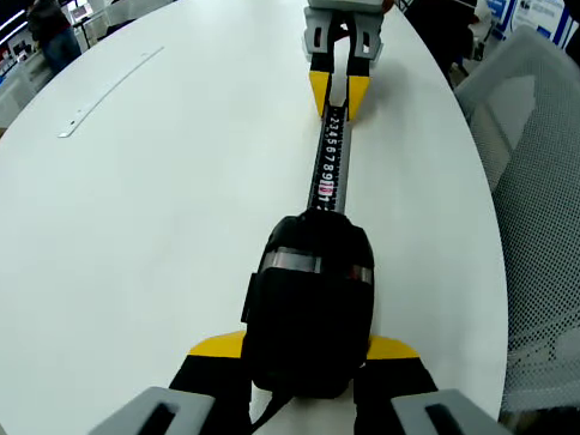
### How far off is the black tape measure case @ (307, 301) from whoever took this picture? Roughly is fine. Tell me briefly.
The estimated depth of the black tape measure case @ (307, 301) from the camera is 8 centimeters.

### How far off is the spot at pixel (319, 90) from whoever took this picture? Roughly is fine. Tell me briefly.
The estimated depth of the spot at pixel (319, 90) from the camera is 23 centimeters.

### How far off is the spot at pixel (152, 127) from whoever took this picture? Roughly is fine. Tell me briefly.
The estimated depth of the spot at pixel (152, 127) from the camera is 26 centimeters.

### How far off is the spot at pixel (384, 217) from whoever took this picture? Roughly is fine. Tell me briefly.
The estimated depth of the spot at pixel (384, 217) from the camera is 19 centimeters.

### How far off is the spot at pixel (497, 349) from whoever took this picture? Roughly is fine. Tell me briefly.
The estimated depth of the spot at pixel (497, 349) from the camera is 13 centimeters.

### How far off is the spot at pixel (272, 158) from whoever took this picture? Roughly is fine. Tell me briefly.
The estimated depth of the spot at pixel (272, 158) from the camera is 22 centimeters.

